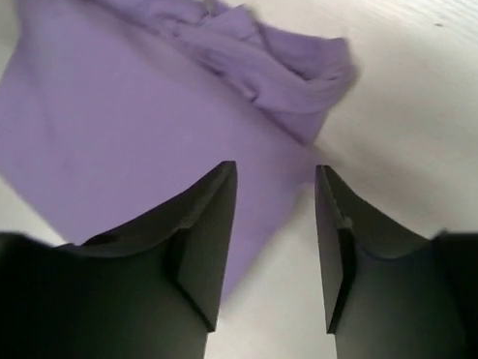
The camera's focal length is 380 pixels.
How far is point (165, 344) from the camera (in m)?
0.08
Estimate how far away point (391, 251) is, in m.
0.07
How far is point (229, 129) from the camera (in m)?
0.25
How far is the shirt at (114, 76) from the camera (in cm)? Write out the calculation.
True span ~ 23.8 cm
Edge pixels: (16, 7), (294, 201)
Span in the image = sqrt((294 - 16)**2 + (201 - 7)**2) = 339 px
Distance = focal length * true span / span in the image = 380 * 23.8 / 339 = 26.7 cm
